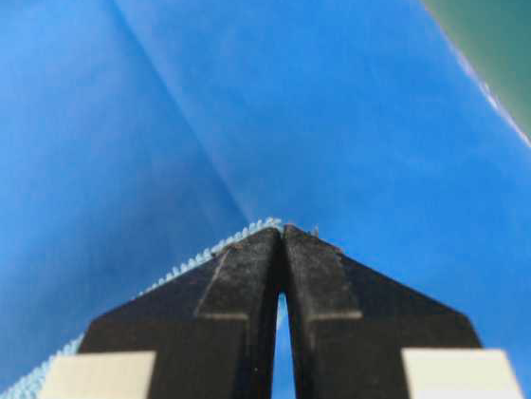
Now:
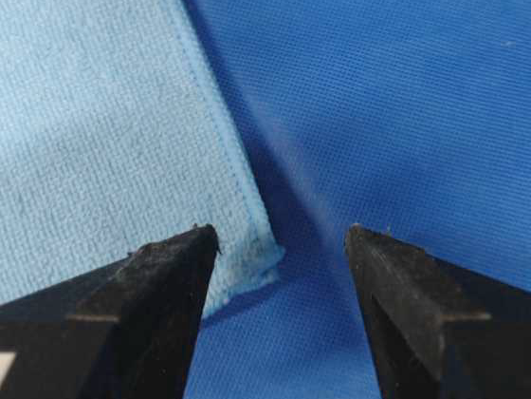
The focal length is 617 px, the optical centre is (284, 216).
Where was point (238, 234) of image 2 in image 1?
hidden
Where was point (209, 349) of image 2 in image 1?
hidden
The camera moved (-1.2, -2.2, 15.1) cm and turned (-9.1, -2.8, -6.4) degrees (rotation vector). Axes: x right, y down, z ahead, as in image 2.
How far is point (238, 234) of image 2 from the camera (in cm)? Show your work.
Same point in image 1: hidden, so can't triangulate
Depth ≈ 18.1 cm
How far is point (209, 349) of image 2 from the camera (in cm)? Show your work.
Same point in image 1: hidden, so can't triangulate
Depth ≈ 17.9 cm
